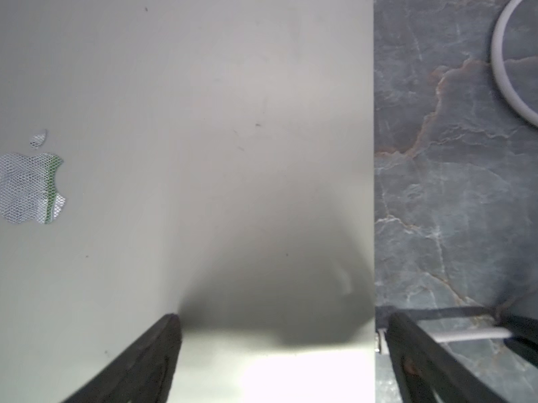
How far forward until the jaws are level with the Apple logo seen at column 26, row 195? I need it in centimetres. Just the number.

2.4

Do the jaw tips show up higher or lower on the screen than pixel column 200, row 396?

higher

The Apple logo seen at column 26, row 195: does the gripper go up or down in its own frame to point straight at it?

up

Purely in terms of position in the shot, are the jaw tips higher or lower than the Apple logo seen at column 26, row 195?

lower

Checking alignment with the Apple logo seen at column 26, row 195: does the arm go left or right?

left

